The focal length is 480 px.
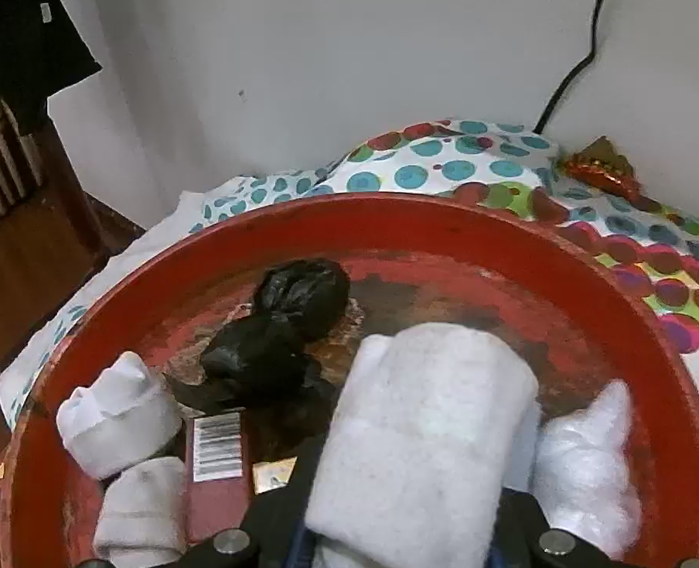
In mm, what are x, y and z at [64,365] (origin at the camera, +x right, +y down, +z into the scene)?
(-158, 41, 224)

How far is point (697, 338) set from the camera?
0.221 metres

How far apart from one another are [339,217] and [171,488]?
0.195 m

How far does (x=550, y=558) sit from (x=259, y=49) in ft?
2.091

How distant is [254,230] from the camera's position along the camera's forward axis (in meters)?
0.299

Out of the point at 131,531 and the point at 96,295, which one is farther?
the point at 96,295

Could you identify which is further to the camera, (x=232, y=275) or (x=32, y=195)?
(x=32, y=195)

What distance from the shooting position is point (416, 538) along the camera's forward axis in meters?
0.070

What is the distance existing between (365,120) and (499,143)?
0.206m

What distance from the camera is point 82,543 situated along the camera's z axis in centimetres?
18.0

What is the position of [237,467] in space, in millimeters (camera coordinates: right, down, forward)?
(-46, 72, 176)

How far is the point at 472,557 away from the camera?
6.9 centimetres

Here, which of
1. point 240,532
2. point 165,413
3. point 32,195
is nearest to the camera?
point 240,532

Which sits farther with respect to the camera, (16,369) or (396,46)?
(16,369)

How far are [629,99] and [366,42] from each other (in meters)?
0.271

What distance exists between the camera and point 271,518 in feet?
0.267

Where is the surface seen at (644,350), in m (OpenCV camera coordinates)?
(0.140, 0.030, 0.193)

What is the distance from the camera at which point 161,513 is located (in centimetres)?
15.2

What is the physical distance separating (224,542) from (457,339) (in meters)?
0.059

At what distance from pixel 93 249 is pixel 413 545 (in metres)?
1.144

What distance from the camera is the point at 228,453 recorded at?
0.597 ft

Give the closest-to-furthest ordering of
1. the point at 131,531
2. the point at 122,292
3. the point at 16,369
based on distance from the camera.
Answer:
the point at 131,531
the point at 122,292
the point at 16,369

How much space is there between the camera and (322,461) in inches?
3.51
